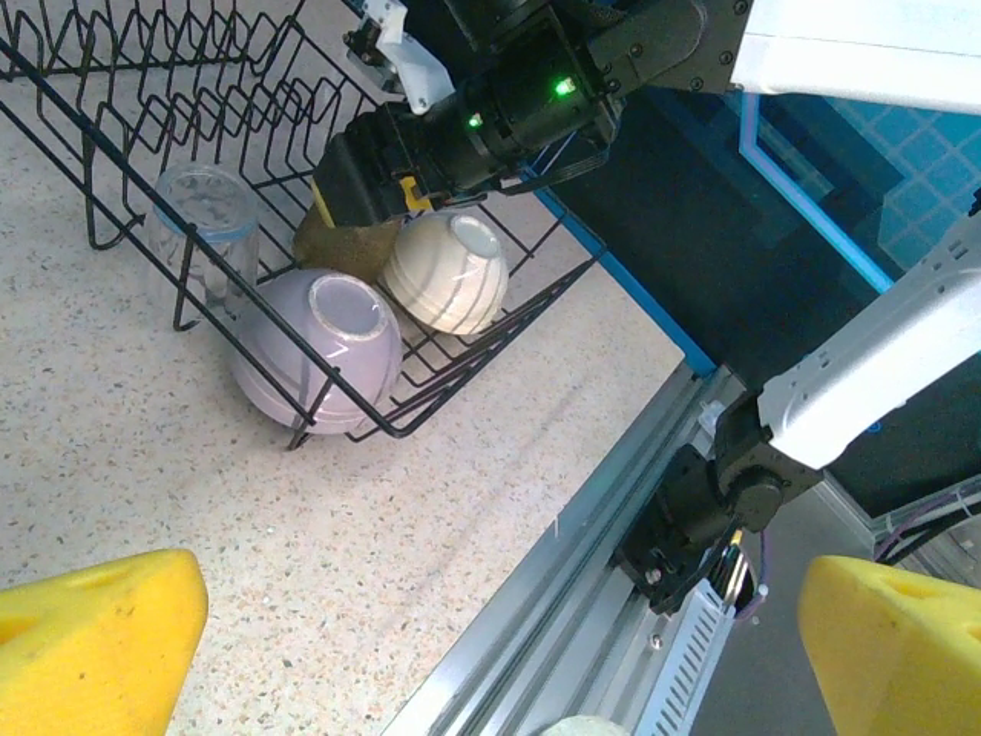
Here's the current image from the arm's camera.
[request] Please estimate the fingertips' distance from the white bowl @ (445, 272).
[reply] roughly 40.2 centimeters
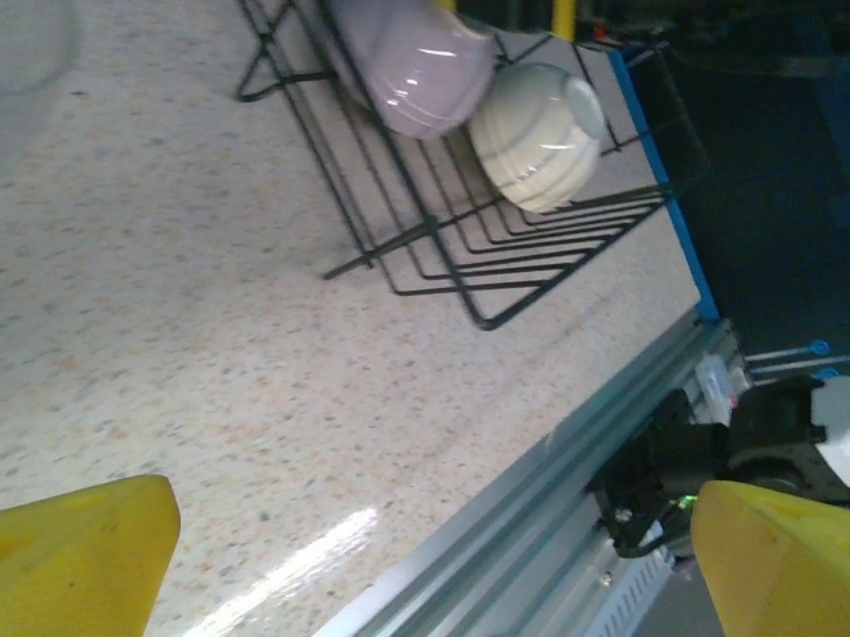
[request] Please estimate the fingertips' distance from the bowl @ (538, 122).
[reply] roughly 32.0 centimeters
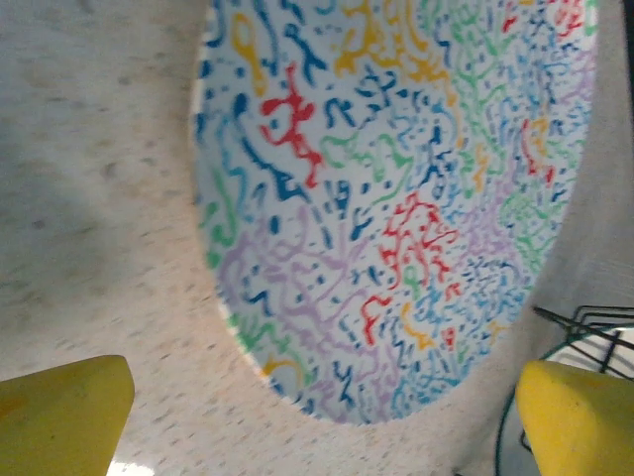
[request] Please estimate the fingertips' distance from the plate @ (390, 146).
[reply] roughly 9.3 centimeters
